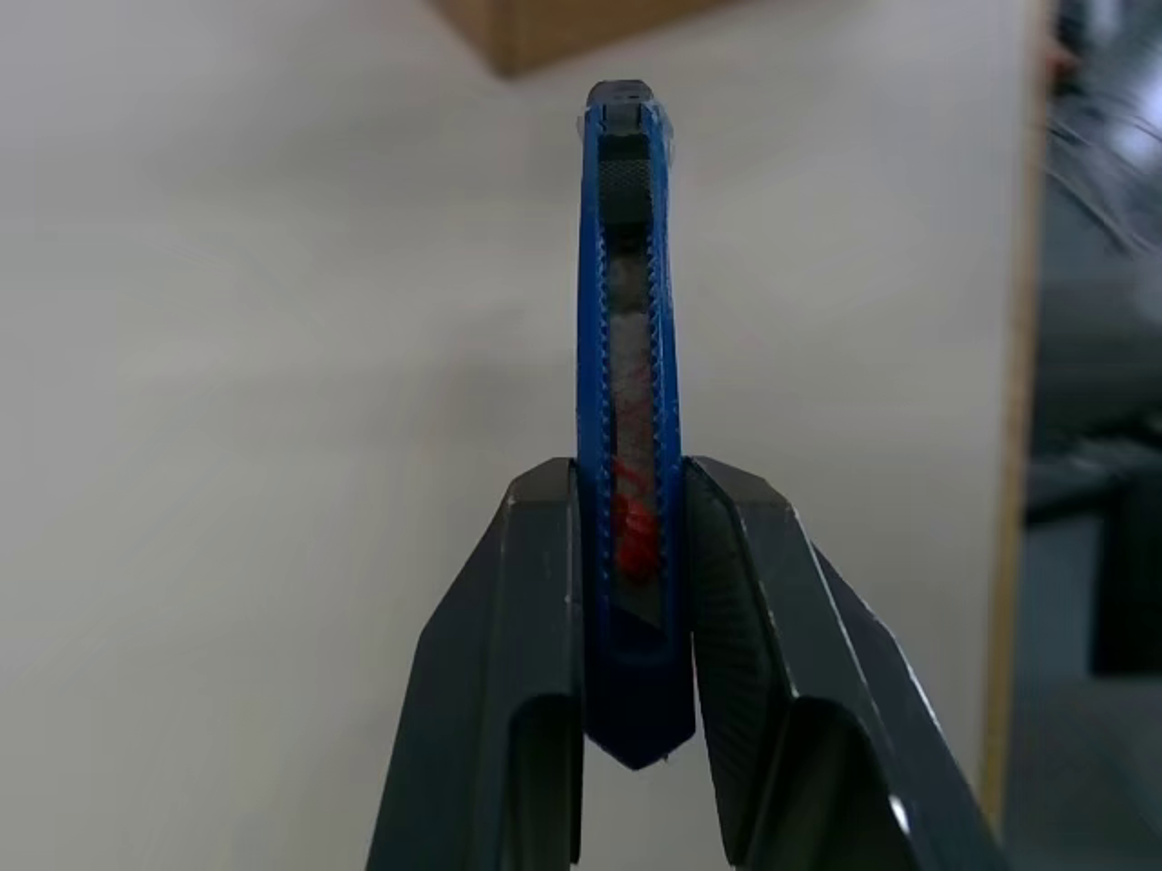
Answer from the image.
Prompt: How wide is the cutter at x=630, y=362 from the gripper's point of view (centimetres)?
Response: 1.3cm or so.

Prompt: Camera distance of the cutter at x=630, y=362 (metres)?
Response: Close to 0.099m.

